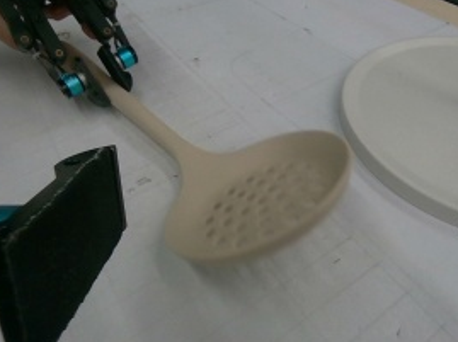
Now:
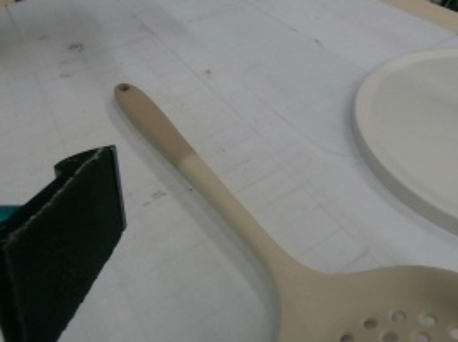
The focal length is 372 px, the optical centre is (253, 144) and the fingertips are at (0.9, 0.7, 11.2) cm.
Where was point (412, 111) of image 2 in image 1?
[400, 98]
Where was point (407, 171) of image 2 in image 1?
[393, 157]
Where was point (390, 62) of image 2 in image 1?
[379, 50]
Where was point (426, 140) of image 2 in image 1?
[412, 126]
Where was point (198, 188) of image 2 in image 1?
[183, 175]
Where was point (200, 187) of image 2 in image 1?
[186, 175]
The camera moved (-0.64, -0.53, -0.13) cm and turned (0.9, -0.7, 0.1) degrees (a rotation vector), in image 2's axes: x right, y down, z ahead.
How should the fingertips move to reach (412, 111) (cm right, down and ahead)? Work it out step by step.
In image 1: (400, 98)
Lens distortion: small
Corrected for the turn = (400, 98) rotated by (-0.9, 0.7, -0.1) degrees = (405, 103)
Shift in y = 103 − 111 = -8 px, too small to triangulate
Depth by eye ≈ 27.3 cm
Right of the camera = (x − centre x) × depth ÷ focal length = (412 − 253) × 27.3 ÷ 372 = 11.7 cm
Down from the camera = (y − centre y) × depth ÷ focal length = (111 − 144) × 27.3 ÷ 372 = -2.4 cm
Offset = (right, down, depth) − fingertips = (11.7, -2.4, 27.3) − (0.9, 0.7, 11.2) = (10.8, -3.1, 16.1) cm
If I closed now, would that point be between the fingertips? no
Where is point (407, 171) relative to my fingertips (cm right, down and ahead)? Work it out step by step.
In image 1: (393, 157)
Lens distortion: small
Corrected for the turn = (393, 157) rotated by (-0.9, 0.7, -0.1) degrees = (398, 163)
Shift in x = 398 − 407 = -9 px, too small to triangulate
Depth by eye ≈ 23.1 cm
Right of the camera = (x − centre x) × depth ÷ focal length = (407 − 253) × 23.1 ÷ 372 = 9.6 cm
Down from the camera = (y − centre y) × depth ÷ focal length = (171 − 144) × 23.1 ÷ 372 = 1.7 cm
Offset = (right, down, depth) − fingertips = (9.6, 1.7, 23.1) − (0.9, 0.7, 11.2) = (8.7, 1.0, 11.9) cm
If I closed now, would that point be between the fingertips? no
